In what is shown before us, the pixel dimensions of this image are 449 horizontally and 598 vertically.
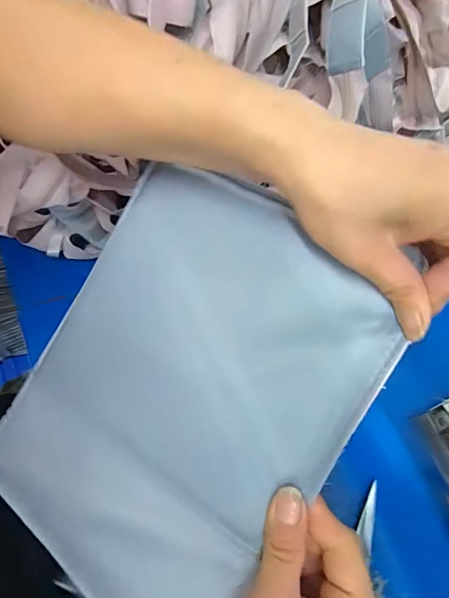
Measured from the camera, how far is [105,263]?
31.0 centimetres

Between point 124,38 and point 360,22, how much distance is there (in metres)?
0.209

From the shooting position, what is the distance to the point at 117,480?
0.262 meters

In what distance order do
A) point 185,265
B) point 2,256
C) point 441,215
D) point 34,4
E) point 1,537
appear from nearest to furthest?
point 441,215 → point 34,4 → point 185,265 → point 1,537 → point 2,256

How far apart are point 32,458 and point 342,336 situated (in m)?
0.249

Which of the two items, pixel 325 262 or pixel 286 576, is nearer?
pixel 286 576

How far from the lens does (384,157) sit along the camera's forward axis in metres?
0.190

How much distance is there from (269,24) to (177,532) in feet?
1.328

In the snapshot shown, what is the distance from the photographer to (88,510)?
0.259m

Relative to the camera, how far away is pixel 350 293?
239 millimetres

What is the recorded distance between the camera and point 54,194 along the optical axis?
1.262 feet

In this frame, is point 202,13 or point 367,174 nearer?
point 367,174

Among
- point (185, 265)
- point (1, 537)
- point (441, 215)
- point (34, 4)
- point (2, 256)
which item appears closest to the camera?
point (441, 215)

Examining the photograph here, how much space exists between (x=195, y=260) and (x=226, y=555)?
19.3cm

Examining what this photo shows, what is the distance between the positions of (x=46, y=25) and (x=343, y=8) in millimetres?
244

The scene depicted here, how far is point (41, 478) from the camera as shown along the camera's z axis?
28.4cm

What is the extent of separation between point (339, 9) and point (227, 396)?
13.09 inches

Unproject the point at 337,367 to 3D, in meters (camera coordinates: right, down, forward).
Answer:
(0.069, 0.042, 0.234)

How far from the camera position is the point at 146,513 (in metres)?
0.242

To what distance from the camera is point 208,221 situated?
11.22 inches

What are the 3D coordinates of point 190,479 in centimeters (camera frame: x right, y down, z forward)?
(-2.2, 11.6, 24.1)

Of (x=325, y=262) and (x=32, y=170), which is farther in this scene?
(x=32, y=170)

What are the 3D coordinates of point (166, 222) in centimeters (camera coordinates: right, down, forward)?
(-4.4, -5.7, 29.6)
